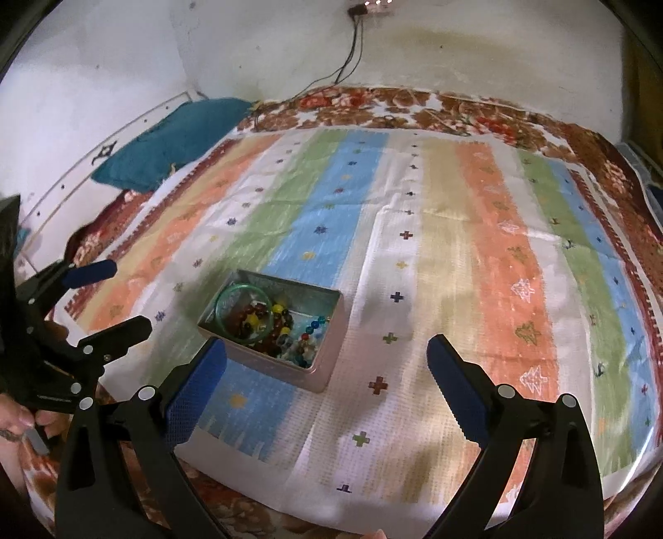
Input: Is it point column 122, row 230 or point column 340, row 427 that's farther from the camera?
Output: point column 122, row 230
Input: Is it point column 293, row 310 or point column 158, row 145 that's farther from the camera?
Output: point column 158, row 145
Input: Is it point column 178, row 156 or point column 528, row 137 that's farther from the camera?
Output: point column 178, row 156
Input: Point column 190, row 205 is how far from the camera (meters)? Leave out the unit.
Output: 0.549
